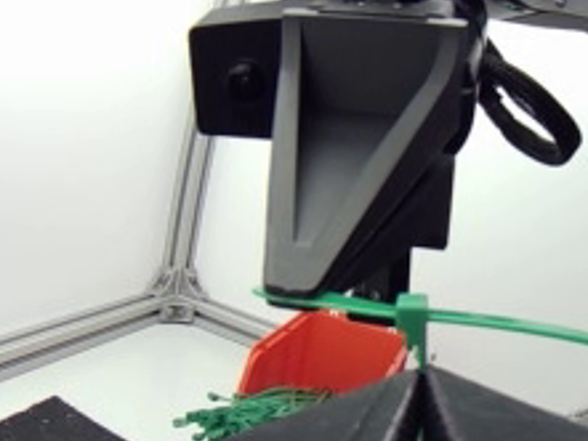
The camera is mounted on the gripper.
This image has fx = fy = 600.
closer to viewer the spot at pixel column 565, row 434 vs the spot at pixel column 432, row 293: the spot at pixel column 565, row 434
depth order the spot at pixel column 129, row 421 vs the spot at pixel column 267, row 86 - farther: the spot at pixel column 129, row 421
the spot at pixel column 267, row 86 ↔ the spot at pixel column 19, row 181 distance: 57 cm
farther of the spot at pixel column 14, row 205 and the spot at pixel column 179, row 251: the spot at pixel column 179, row 251
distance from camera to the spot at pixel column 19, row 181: 68 cm
